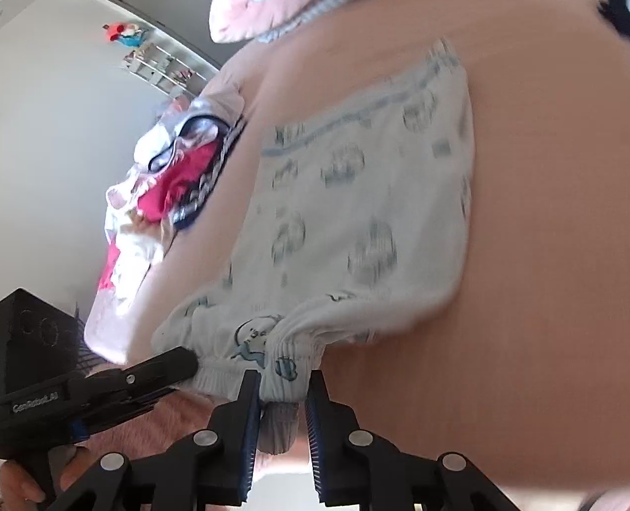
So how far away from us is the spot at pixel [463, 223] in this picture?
6.6 in
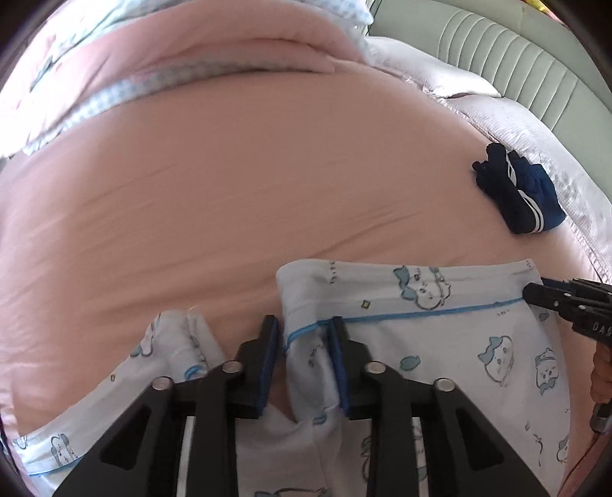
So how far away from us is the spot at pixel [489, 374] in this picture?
4.2 in
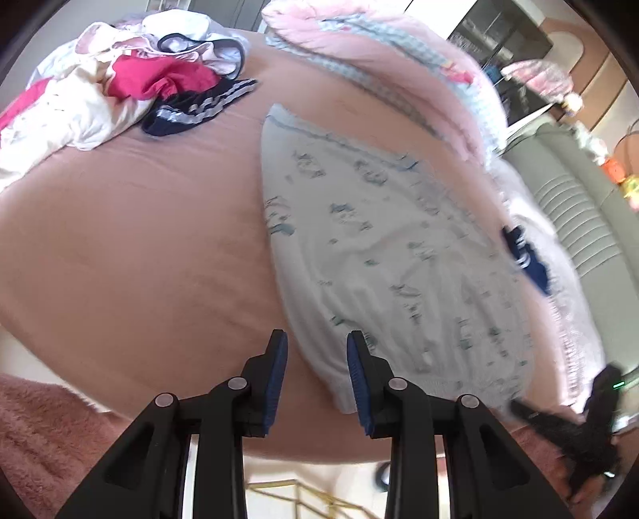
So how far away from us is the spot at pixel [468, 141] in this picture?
25.0 in
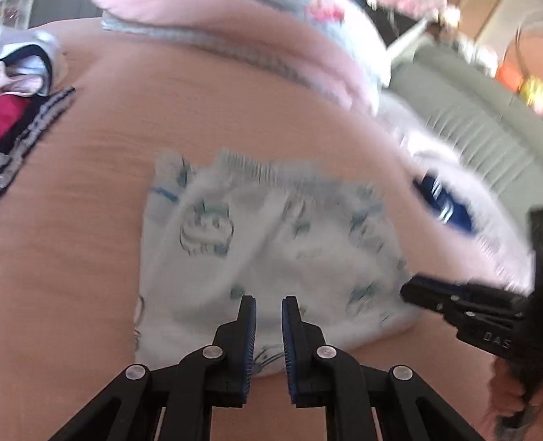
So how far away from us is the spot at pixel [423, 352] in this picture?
7.2 in
